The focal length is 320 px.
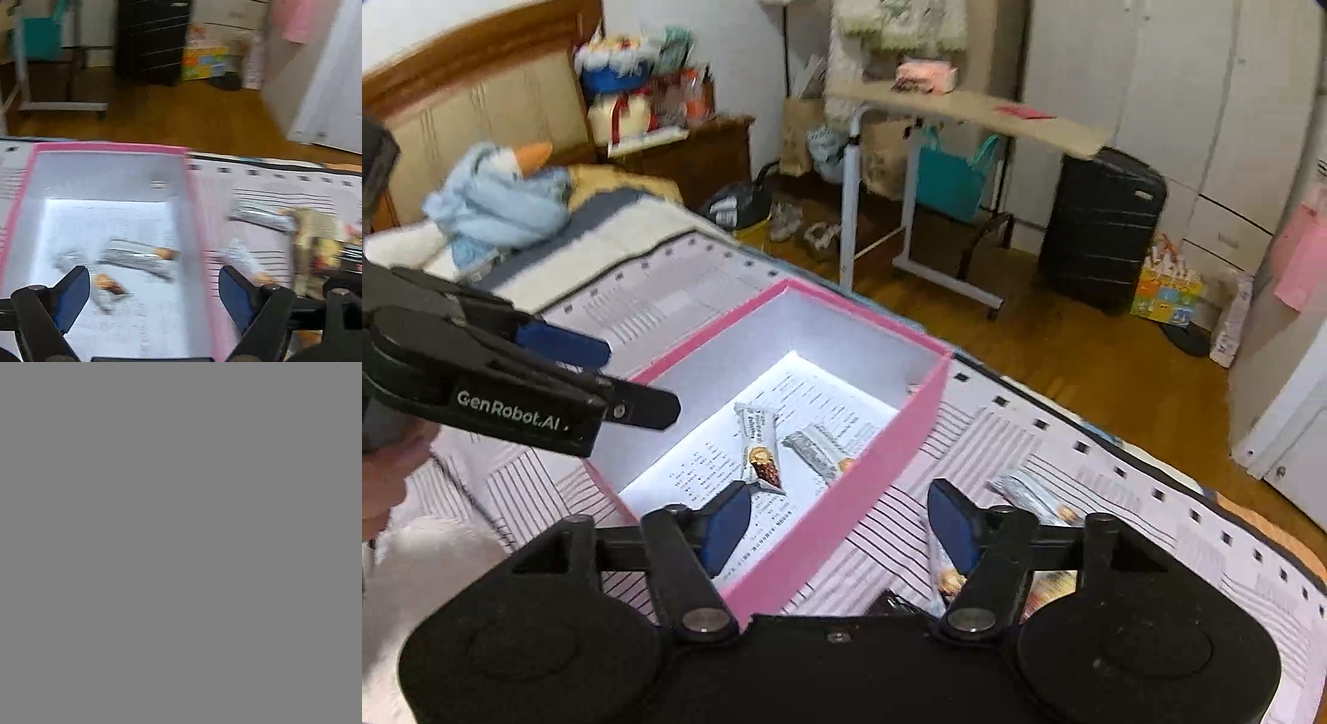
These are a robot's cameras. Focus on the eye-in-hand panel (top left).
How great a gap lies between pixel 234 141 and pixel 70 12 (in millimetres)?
1000

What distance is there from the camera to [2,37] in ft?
3.76

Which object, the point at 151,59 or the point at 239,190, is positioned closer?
the point at 239,190

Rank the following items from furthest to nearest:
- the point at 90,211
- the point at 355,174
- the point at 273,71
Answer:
the point at 273,71, the point at 355,174, the point at 90,211

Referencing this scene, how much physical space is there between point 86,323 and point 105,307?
0.100 feet

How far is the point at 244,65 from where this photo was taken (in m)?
1.74

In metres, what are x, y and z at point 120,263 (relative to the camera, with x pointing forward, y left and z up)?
(0.390, 0.077, -0.105)

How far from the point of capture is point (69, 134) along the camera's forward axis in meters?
1.22

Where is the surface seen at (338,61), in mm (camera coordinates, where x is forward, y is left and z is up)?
(1178, -690, 520)

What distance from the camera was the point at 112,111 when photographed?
1386mm

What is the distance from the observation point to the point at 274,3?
1468 millimetres

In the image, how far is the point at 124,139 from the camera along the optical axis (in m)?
1.27

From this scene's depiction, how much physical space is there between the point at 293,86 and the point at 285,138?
0.26m

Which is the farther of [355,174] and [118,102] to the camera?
[118,102]

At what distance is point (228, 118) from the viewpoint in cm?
151.6

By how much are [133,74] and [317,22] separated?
92.9 centimetres

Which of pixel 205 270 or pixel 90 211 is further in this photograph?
pixel 90 211

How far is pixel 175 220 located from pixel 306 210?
20.7 cm

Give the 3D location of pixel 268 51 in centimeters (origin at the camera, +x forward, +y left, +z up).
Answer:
(163.0, -50.2, 72.9)

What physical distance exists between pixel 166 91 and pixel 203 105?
0.21m

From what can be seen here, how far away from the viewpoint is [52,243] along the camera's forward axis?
39.9 cm

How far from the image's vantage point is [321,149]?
1494 mm

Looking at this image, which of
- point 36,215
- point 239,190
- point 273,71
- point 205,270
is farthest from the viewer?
point 273,71
